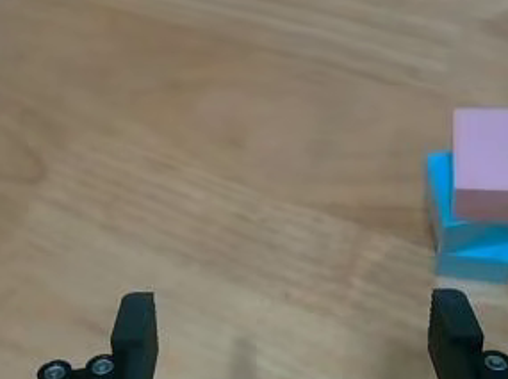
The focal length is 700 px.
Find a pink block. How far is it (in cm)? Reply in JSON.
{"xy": [503, 177], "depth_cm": 23.3}
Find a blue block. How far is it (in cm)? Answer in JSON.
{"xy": [473, 251], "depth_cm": 27.6}
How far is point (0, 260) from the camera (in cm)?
35.4
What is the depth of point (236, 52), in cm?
38.4
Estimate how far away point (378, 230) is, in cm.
32.0
